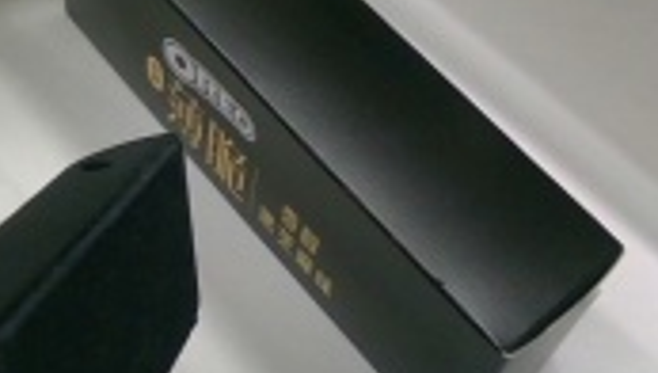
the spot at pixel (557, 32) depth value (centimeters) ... 29
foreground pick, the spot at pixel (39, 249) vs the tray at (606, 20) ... spot at pixel (39, 249)
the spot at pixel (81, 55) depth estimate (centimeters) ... 28
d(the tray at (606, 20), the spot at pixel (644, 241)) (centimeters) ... 8
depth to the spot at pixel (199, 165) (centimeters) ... 26
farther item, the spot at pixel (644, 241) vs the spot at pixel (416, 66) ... spot at pixel (644, 241)
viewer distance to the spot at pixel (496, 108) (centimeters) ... 30
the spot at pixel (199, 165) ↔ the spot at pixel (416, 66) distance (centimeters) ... 8
